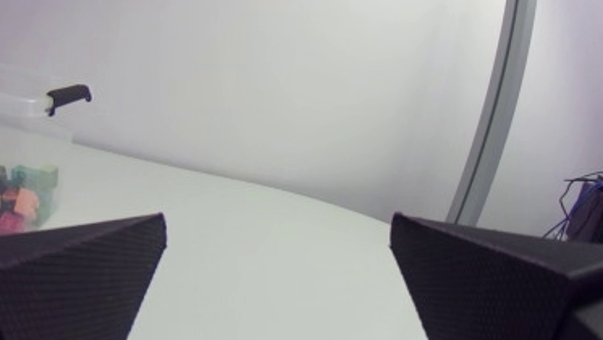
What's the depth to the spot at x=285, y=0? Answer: Approximately 72.3 centimeters
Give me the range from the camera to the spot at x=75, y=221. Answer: Approximately 42.9 centimeters
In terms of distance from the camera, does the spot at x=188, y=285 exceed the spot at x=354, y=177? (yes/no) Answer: No
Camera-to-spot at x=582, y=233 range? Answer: Approximately 79.5 centimeters
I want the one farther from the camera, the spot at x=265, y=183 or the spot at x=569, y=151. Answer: The spot at x=569, y=151
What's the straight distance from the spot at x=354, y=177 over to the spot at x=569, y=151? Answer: Approximately 84.3 centimeters
